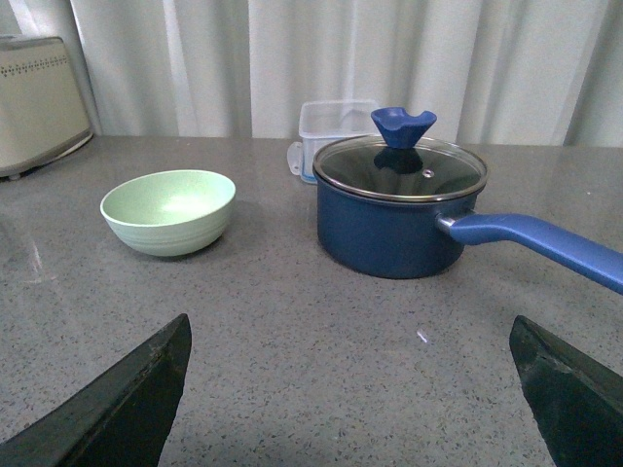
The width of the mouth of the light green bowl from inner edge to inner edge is 12.0 centimeters.
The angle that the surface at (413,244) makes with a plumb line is 6°.
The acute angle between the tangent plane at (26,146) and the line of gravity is 1°.
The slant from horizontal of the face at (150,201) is 65°.
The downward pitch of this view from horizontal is 30°.
